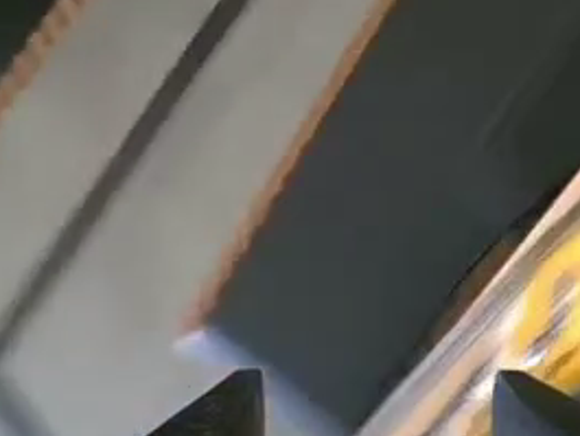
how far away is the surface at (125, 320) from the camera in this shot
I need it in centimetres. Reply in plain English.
In this image, the depth of the surface at (125, 320) is roughly 138.1 centimetres.
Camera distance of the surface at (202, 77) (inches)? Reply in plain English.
The camera sees the surface at (202, 77) at a depth of 57.0 inches.
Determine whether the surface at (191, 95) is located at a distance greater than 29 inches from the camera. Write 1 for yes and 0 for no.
1
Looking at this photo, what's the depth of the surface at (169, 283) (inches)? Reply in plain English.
The depth of the surface at (169, 283) is 52.9 inches.
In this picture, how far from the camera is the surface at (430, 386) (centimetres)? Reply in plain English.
The range from the camera to the surface at (430, 386) is 26.8 centimetres.
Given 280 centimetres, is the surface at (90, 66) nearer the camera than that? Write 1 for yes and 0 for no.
1
